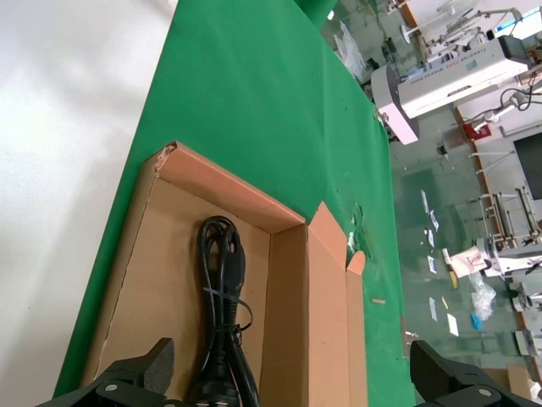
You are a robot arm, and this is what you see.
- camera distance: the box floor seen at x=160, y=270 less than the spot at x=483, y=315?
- yes
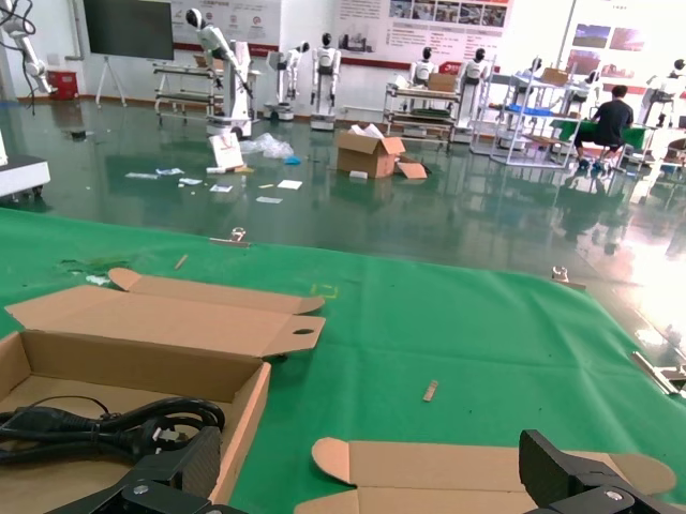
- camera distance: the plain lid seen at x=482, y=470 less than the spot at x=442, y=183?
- yes
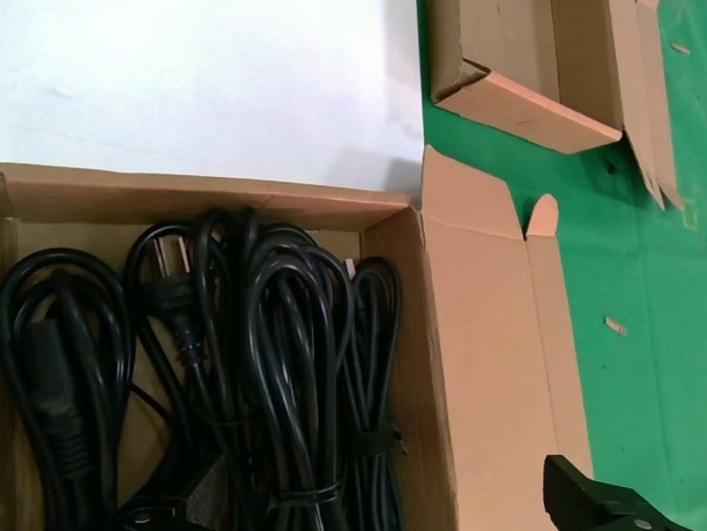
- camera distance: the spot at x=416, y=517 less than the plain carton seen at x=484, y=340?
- yes
